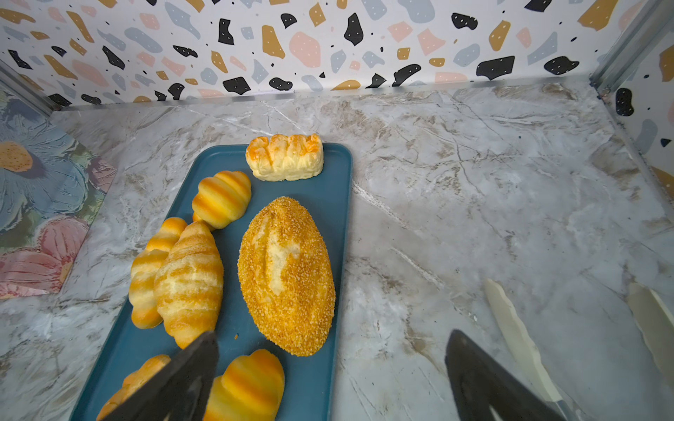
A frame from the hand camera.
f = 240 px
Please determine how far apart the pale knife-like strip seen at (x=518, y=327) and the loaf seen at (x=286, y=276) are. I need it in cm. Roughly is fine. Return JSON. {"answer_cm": 21}
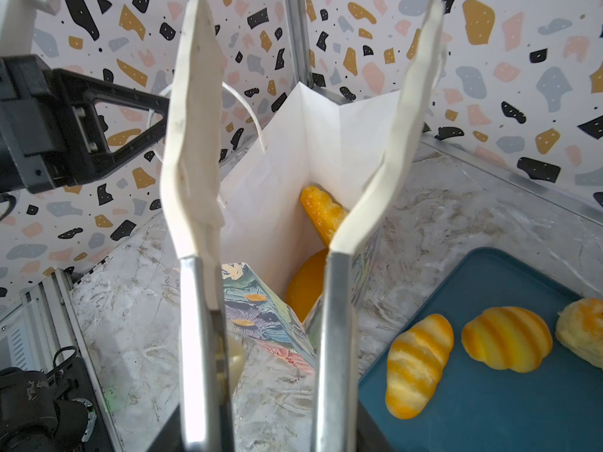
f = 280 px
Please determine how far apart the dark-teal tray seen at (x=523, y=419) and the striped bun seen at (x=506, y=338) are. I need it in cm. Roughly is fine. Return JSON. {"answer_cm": 8}
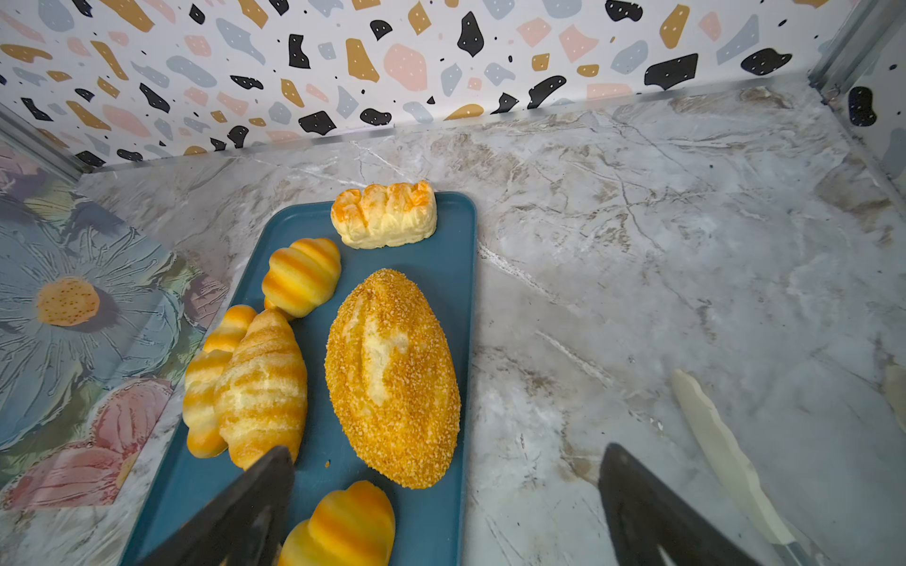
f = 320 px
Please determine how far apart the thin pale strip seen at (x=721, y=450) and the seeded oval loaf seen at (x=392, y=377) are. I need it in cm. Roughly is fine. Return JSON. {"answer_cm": 21}
